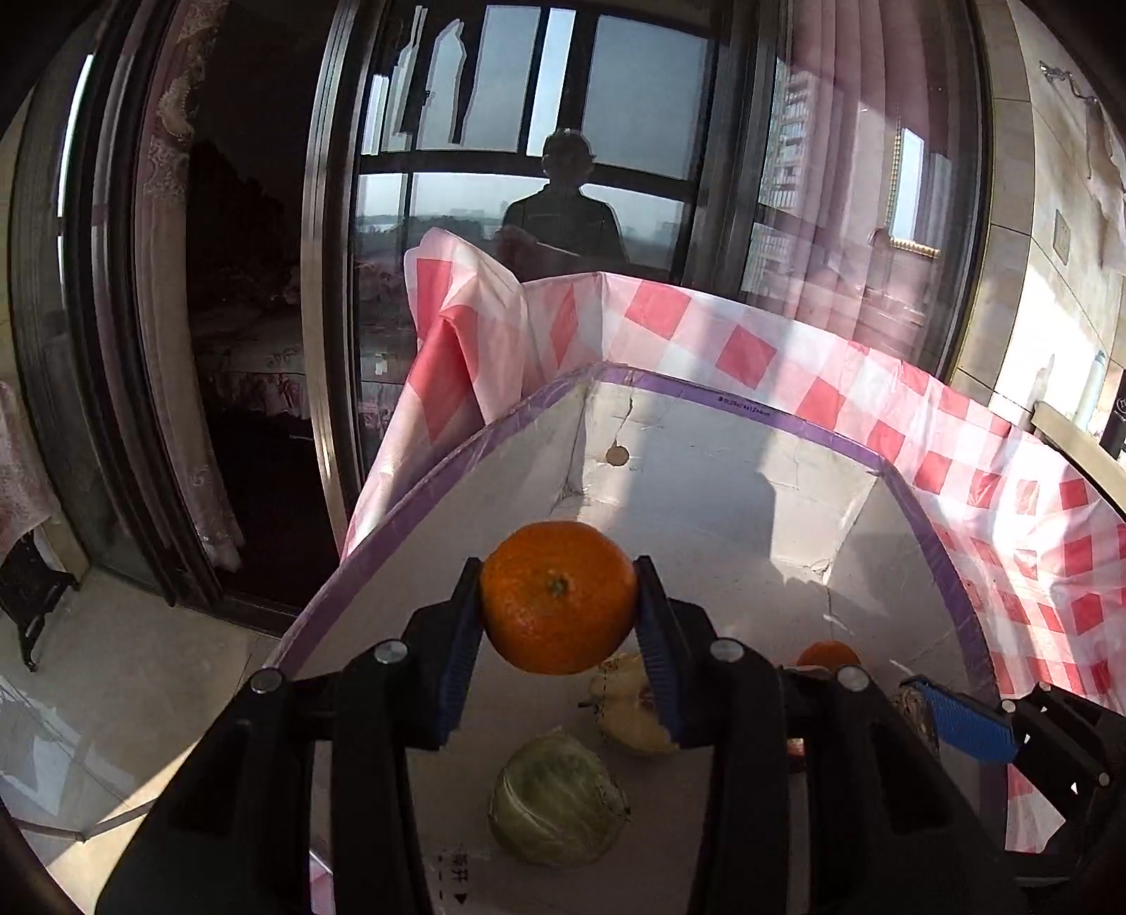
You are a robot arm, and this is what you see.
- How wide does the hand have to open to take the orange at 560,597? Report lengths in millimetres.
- Approximately 38 millimetres
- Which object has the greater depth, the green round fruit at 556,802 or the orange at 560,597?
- The green round fruit
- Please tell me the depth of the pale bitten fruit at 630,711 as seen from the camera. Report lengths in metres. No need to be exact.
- Approximately 0.18 metres
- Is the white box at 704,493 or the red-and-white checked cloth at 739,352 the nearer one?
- The white box
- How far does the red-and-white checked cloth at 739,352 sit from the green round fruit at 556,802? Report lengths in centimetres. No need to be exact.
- Approximately 45 centimetres
